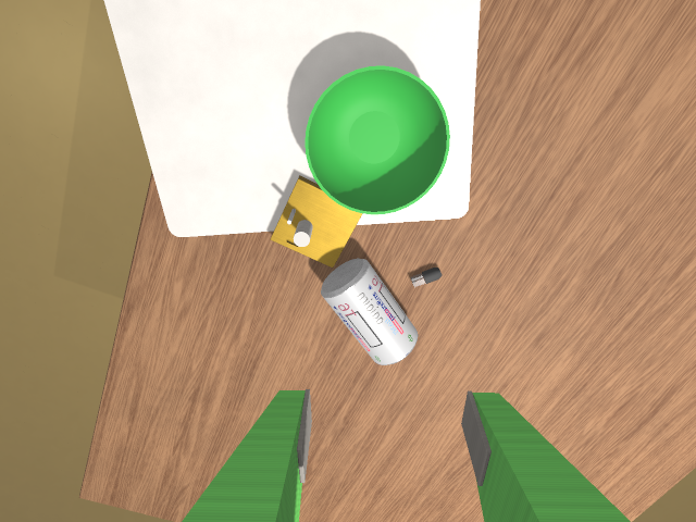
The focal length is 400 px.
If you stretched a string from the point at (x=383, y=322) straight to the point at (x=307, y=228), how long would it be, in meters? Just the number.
0.14
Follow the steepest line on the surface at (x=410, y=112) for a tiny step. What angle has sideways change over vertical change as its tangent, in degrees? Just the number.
50
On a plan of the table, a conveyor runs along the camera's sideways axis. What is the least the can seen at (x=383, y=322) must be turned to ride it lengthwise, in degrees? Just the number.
56
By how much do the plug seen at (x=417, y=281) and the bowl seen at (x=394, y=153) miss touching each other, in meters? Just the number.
0.11
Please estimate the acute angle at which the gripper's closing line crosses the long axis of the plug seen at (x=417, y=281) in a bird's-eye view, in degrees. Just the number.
24
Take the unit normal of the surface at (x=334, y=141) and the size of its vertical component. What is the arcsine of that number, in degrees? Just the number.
53
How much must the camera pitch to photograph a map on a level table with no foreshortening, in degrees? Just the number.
26
